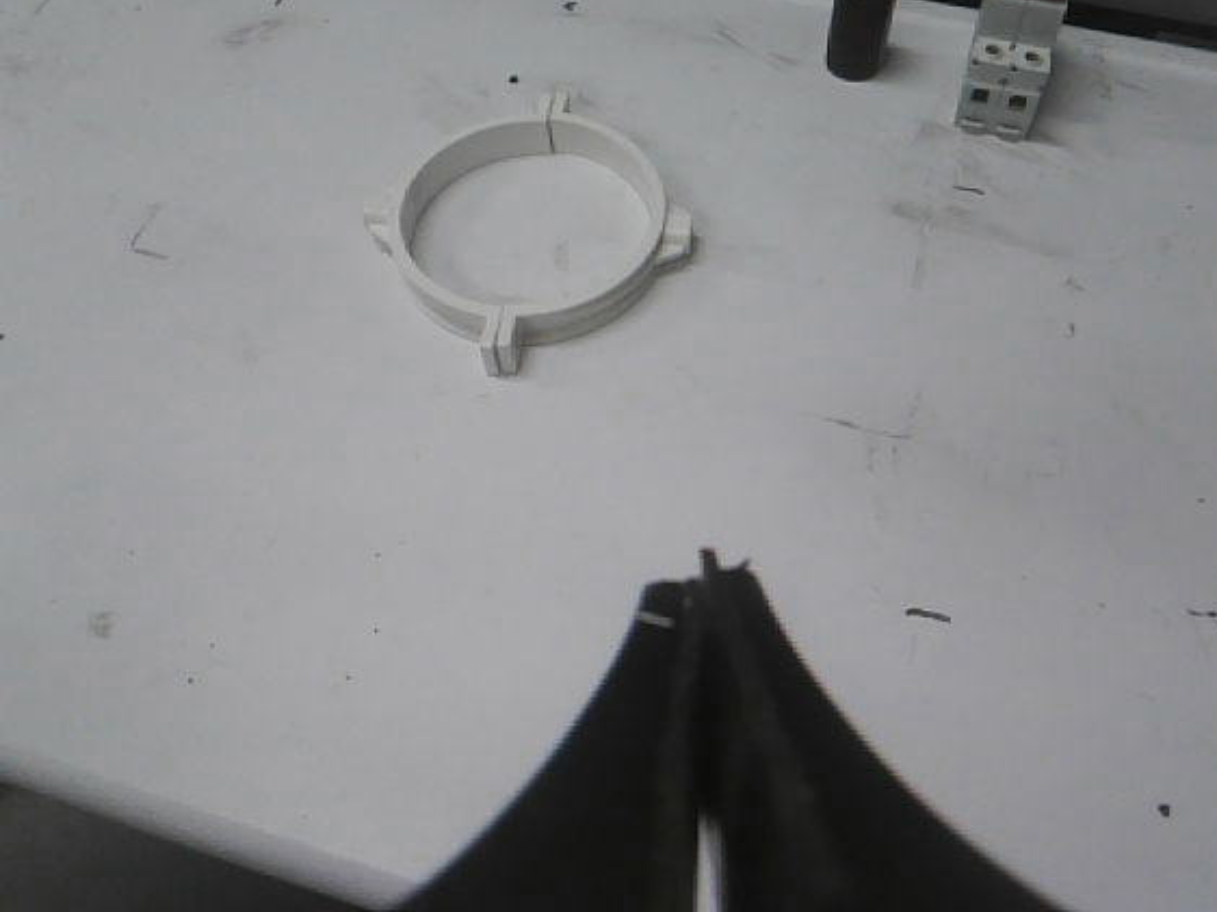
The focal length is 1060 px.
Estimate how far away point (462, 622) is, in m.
0.382
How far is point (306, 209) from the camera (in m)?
0.499
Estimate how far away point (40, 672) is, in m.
0.371
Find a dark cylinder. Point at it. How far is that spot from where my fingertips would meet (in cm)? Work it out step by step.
Where the fingertips would meet: at (714, 659), depth ≈ 11.7 cm
Dark cylinder: at (862, 3), depth ≈ 51.4 cm
Ahead = object depth - fingertip depth = 51.4 - 11.7 = 39.7 cm
Right of the fingertips ≈ 8.2 cm
Down from the fingertips ≈ -20.6 cm
Distance = √(ahead² + right² + down²) = √(39.7² + 8.2² + (-20.6)²) = 45.5 cm
